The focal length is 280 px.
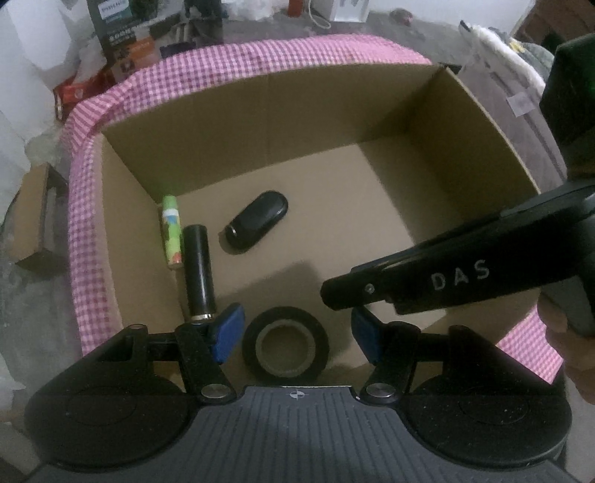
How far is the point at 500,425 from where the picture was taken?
3.8cm

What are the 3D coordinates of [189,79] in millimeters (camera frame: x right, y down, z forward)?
(-131, -200, 275)

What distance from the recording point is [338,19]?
3.908 feet

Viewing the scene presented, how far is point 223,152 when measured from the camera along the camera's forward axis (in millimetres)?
219

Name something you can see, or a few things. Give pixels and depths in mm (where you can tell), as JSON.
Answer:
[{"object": "black cylinder", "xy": [200, 271], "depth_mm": 207}, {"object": "green patterned tube", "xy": [171, 232], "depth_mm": 215}, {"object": "open cardboard box", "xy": [298, 112], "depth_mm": 211}, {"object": "black oval case", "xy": [257, 222], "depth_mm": 228}, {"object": "small cardboard carton", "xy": [30, 223]}]

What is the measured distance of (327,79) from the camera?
0.19m

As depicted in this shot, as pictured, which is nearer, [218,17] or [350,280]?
[350,280]

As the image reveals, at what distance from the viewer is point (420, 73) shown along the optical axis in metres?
0.21

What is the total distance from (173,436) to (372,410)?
0.04 m

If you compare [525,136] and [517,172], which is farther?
[525,136]

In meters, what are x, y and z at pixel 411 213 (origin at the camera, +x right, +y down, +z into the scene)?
(0.116, -0.033, 0.266)

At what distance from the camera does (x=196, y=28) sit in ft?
2.29

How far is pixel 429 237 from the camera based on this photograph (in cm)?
25.9

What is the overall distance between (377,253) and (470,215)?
0.379ft

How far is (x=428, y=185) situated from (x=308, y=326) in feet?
0.67

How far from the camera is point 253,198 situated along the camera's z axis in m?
0.25

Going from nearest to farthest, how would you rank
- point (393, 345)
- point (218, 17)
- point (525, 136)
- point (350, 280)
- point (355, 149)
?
point (393, 345), point (350, 280), point (355, 149), point (525, 136), point (218, 17)

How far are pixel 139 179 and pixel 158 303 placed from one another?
0.10 metres
